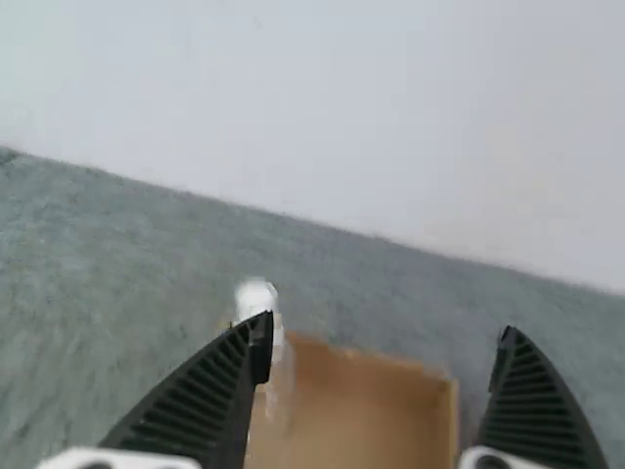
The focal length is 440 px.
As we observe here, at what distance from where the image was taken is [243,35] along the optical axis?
1.413 ft

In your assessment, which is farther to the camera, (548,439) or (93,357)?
(93,357)

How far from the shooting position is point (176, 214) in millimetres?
531

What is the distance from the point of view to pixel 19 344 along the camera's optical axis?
405 mm

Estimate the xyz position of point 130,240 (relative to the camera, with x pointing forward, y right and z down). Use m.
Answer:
(0.503, -0.205, 0.007)

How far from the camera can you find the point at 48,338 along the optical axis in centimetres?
41.5

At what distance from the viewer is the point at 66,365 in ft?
1.311

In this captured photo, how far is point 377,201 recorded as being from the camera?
53.5 centimetres

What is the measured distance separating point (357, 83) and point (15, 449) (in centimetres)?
42.9

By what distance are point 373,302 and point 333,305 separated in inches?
1.78

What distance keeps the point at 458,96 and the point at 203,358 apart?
0.398 meters

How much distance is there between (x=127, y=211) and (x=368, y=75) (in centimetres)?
31.8

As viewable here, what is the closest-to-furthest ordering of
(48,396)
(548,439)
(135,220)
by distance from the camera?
(548,439), (48,396), (135,220)

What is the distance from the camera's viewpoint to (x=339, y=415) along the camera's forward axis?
1.270 ft

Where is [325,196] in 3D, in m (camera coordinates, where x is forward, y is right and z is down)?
(0.544, 0.016, -0.047)

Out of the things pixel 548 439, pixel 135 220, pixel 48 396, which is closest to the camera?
pixel 548 439

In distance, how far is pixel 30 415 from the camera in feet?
1.197

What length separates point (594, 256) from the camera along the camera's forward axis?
50.9cm

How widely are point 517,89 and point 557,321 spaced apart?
0.854 feet

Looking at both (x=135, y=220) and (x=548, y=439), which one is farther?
(x=135, y=220)

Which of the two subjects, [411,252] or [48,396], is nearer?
[48,396]

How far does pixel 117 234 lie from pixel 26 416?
208 millimetres

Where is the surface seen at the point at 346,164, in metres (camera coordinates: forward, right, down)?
(0.512, 0.039, -0.081)
